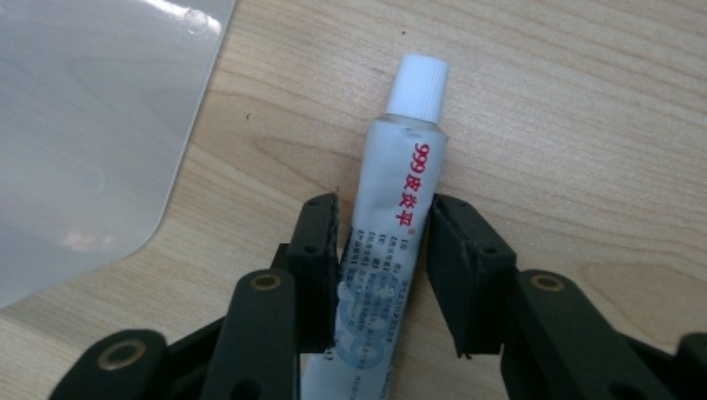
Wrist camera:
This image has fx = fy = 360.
Checking the spot at column 100, row 142 against the ointment tube at column 392, row 207, the farther from the camera turns out to be the spot at column 100, row 142.
The camera is separated from the spot at column 65, row 85 by 118mm.
Given the spot at column 309, row 112 and the spot at column 377, row 325, the farther one from the lens is the spot at column 309, row 112.
The distance from the camera to the spot at column 200, row 350 comes out to 64mm.
